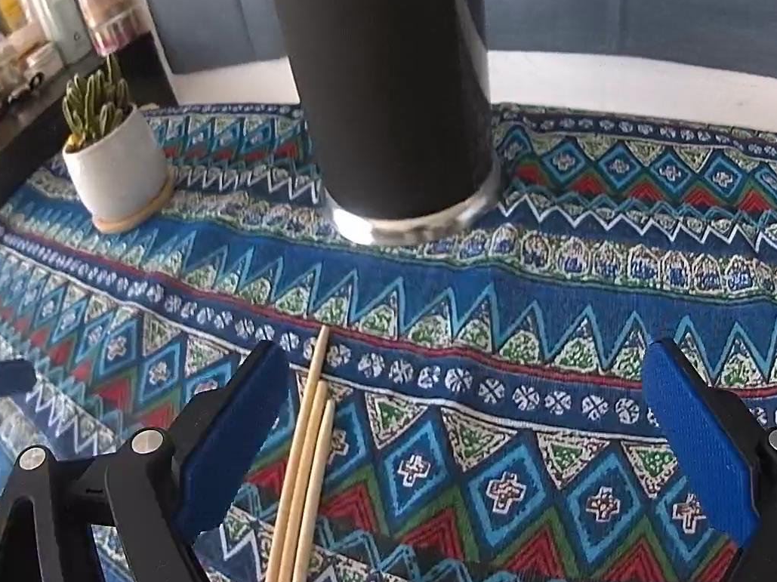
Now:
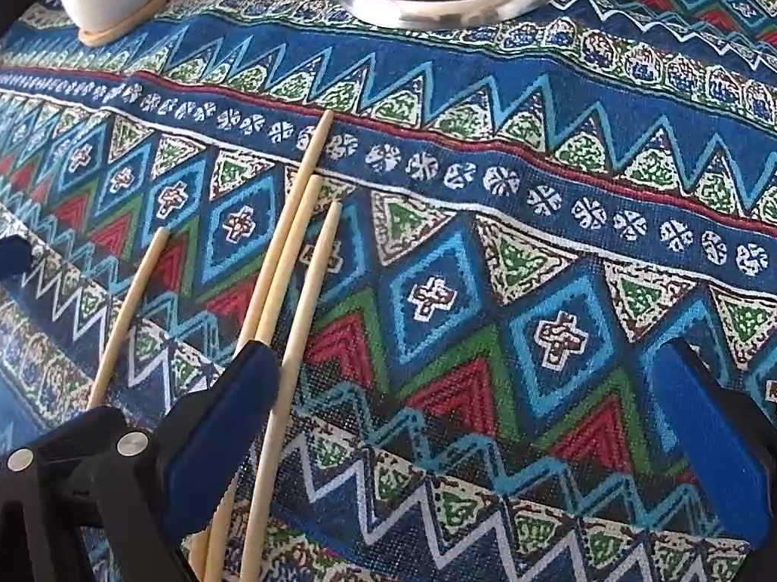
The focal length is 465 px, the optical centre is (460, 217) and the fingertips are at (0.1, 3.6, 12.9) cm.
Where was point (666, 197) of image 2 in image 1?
[587, 377]
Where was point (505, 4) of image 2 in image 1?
[461, 213]
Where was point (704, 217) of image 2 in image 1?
[619, 388]
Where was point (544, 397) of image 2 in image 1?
[495, 532]
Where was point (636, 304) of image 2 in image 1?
[563, 461]
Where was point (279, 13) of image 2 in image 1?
[273, 226]
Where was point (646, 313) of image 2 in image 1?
[571, 467]
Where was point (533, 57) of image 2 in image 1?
[482, 268]
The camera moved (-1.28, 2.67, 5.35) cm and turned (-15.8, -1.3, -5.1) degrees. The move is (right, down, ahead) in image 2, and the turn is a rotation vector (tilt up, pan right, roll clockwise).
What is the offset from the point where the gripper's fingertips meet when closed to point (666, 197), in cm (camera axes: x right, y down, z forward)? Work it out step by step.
Match in image 1: (587, 377)
Lens distortion: too large to triangulate
Estimated depth ≈ 14.1 cm
Right of the camera ≈ 6.7 cm
Down from the camera ≈ -0.6 cm
Offset = (right, down, depth) - fingertips = (6.7, -0.6, 14.1) - (0.1, 3.6, 12.9) = (6.6, -4.2, 1.2) cm
Would the fingertips close on that exact spot? no
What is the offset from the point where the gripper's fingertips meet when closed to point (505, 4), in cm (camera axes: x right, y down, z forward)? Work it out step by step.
Match in image 1: (461, 213)
Lens distortion: too large to triangulate
Estimated depth ≈ 19.5 cm
Right of the camera ≈ 2.1 cm
Down from the camera ≈ -9.7 cm
Offset = (right, down, depth) - fingertips = (2.1, -9.7, 19.5) - (0.1, 3.6, 12.9) = (2.0, -13.3, 6.6) cm
Would the fingertips close on that exact spot? no
